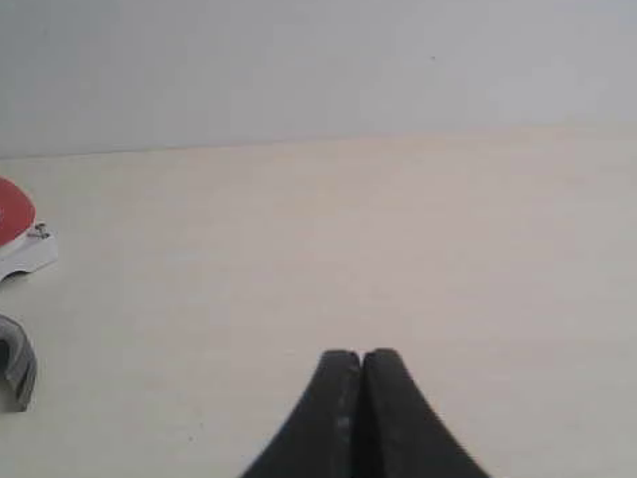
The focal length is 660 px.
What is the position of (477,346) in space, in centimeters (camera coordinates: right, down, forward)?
(9.9, 6.7, 41.2)

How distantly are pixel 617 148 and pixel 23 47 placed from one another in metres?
0.57

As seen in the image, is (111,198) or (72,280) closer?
(72,280)

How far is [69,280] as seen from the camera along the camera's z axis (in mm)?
508

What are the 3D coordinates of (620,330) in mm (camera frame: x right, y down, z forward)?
(190, 58, 413)

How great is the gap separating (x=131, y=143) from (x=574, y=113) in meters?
0.46

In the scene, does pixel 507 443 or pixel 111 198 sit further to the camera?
pixel 111 198

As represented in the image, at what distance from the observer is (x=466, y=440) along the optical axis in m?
0.35

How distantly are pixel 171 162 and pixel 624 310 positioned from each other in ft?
1.45

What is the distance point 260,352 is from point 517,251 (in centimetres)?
20.9

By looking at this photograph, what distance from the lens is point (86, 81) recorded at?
662mm

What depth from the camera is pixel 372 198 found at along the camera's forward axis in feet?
1.90

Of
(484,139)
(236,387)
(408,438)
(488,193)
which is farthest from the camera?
(484,139)

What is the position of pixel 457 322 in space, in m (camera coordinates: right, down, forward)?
(0.091, 0.055, 0.432)

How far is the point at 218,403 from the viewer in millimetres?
391

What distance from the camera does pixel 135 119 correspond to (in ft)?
2.25

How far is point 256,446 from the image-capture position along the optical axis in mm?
362

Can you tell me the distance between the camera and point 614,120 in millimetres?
681

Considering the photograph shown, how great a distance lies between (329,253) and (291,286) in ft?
0.15

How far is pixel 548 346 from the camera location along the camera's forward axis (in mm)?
407

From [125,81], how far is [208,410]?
393 mm

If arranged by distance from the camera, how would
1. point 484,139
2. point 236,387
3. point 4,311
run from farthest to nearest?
point 484,139
point 4,311
point 236,387

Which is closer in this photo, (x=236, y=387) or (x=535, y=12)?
(x=236, y=387)
